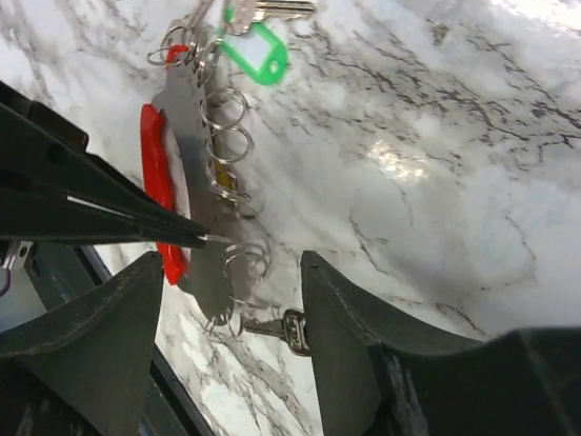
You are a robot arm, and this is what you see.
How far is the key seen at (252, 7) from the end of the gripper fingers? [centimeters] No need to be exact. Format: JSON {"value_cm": 12}
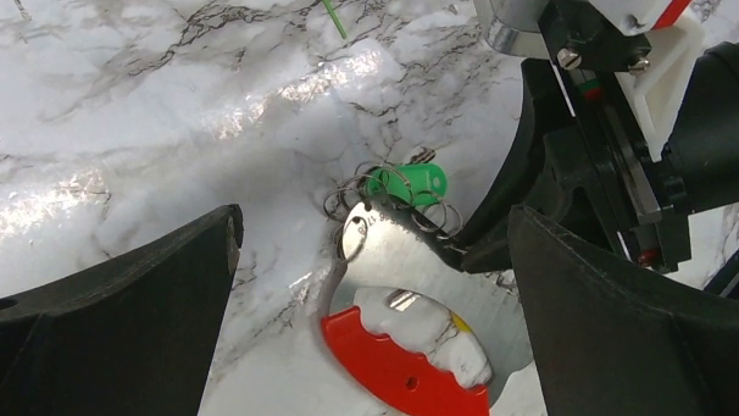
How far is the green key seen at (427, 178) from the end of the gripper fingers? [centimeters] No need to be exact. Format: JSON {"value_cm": 12}
